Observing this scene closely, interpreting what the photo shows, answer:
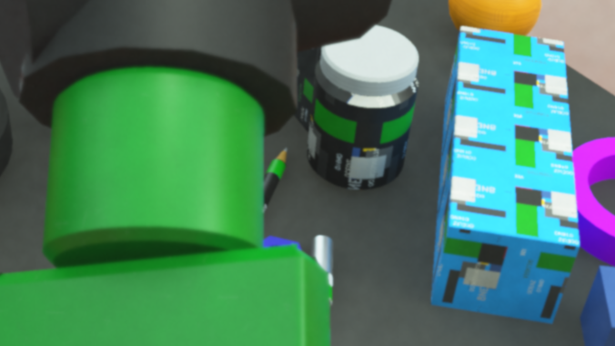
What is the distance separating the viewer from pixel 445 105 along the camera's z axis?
77.9cm

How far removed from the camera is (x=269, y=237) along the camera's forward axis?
25.22 inches

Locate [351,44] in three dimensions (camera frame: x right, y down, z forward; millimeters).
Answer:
(29, -83, 664)

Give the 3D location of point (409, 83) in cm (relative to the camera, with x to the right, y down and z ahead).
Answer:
(6.6, -5.7, 65.6)

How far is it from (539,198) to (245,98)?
350mm

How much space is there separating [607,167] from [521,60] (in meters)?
0.098

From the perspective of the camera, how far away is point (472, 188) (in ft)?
2.001

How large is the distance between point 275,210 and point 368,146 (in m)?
0.076

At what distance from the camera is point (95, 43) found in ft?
0.913

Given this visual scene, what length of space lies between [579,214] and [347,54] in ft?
0.607

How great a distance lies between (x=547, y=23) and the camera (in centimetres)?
109.0

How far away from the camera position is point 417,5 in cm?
88.7

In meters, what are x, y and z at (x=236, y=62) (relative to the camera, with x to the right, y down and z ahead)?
(-0.020, -0.031, 0.285)

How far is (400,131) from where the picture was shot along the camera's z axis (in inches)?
26.58

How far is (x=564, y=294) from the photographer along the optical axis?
646mm

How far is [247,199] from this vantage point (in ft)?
0.948
